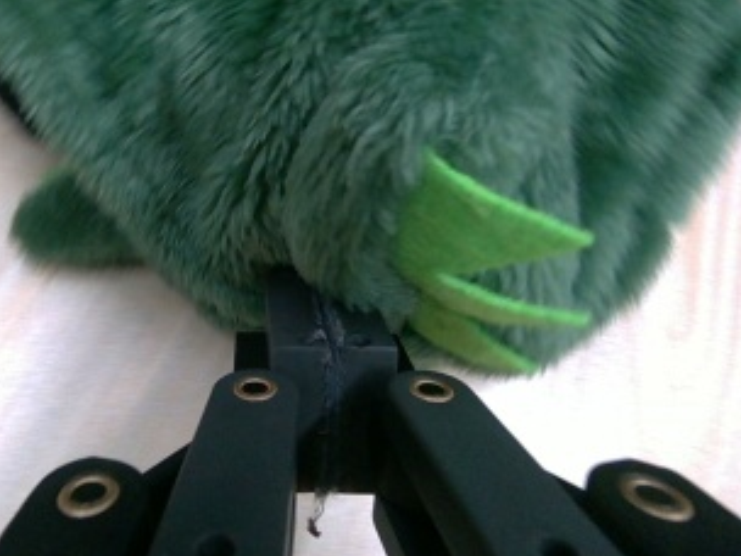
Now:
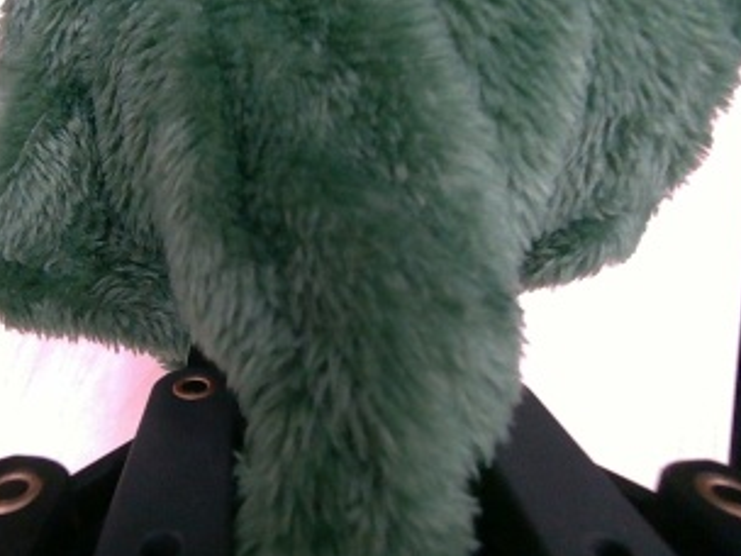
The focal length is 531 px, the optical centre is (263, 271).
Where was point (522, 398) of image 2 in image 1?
on the gripper
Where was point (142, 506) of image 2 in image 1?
on the gripper
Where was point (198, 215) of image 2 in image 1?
moved
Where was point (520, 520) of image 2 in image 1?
on the gripper
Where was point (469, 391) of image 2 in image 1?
moved
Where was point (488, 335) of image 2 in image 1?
moved
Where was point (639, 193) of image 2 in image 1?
moved
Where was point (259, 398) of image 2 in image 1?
moved
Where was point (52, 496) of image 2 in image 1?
on the gripper
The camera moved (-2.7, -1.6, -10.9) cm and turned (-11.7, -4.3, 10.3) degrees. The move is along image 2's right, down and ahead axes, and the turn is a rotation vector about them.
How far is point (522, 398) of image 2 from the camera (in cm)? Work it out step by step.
Match in image 1: it moves with the camera, so can't triangulate
Depth by eye ~ 7.2 cm
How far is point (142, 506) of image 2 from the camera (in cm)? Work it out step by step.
Match in image 1: it moves with the camera, so can't triangulate
Depth by eye ~ 5.6 cm
